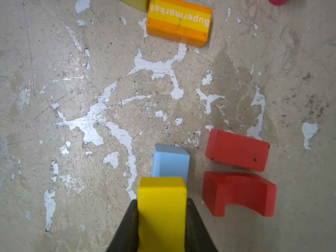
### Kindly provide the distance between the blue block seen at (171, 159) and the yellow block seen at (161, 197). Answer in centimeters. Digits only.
4.6

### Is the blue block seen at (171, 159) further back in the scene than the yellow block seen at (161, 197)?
Yep.

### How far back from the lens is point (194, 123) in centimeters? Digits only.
15.8

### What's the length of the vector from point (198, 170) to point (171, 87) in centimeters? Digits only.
8.9

